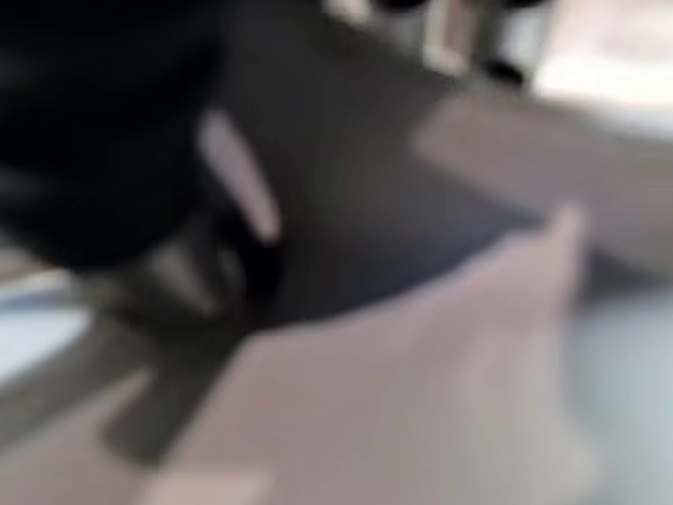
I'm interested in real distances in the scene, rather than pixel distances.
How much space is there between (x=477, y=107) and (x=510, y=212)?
17 millimetres

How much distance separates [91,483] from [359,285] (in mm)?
50

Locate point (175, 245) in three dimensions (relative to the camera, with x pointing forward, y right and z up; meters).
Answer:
(0.078, -0.021, 0.001)

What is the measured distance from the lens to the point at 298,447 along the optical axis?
8.5cm

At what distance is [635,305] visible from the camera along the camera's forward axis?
76 millimetres

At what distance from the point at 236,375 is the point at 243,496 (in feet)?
0.061

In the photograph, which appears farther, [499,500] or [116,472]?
[116,472]

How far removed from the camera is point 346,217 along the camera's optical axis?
9.3cm

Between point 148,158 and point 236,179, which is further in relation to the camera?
point 236,179

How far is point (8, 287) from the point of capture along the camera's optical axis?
0.485ft

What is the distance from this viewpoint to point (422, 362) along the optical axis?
0.085 metres

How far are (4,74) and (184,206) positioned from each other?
0.030 meters

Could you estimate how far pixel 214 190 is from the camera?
84mm

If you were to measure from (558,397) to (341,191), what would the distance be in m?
0.045

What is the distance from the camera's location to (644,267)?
7.8cm

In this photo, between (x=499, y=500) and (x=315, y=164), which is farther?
(x=315, y=164)

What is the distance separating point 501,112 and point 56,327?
87mm

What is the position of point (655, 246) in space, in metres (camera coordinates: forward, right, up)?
(0.077, 0.046, 0.001)

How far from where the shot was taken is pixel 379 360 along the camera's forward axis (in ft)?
0.287

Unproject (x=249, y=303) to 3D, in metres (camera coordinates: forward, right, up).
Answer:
(0.101, -0.015, -0.009)

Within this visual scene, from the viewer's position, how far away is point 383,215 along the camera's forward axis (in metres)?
0.091
